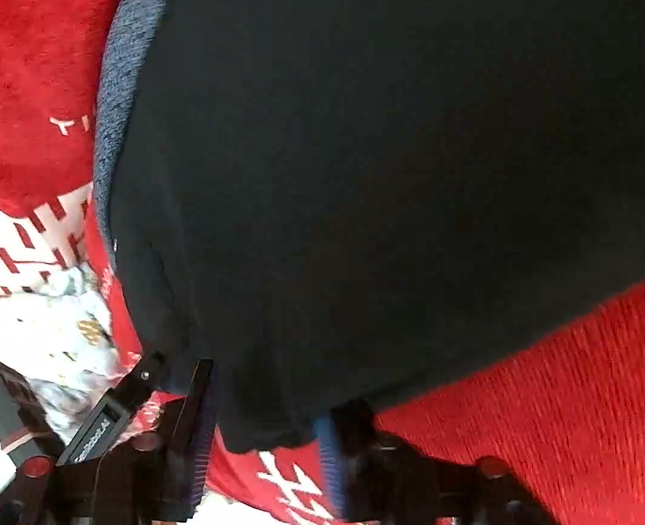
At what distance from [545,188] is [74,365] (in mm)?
690

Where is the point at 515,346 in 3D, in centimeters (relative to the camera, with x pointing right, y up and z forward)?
(5.3, -2.2, 8.9)

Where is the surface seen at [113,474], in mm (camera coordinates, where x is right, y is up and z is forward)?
(-43, -46, 60)

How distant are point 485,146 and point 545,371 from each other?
0.200ft

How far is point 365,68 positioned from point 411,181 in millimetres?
32

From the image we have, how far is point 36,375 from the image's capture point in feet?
1.66

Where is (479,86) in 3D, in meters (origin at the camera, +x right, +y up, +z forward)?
(0.036, 0.039, 0.071)

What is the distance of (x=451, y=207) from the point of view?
0.283 feet

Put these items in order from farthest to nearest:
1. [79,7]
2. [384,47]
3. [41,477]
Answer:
[79,7], [384,47], [41,477]

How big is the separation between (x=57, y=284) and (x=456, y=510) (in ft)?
2.05

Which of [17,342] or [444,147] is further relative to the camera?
[17,342]

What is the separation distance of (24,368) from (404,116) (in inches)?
28.43

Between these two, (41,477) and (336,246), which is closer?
(41,477)

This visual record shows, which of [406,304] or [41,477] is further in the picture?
[406,304]

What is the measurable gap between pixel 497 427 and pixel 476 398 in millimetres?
13

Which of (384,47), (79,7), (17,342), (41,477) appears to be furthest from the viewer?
(17,342)

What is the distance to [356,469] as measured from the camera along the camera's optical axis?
0.08 meters

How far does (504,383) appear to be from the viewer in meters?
0.10

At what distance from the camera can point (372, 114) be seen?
90 mm

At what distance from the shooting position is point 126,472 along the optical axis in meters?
0.06

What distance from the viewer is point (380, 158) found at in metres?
0.09

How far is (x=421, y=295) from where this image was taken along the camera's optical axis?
98mm

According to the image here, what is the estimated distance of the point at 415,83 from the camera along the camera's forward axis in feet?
0.27
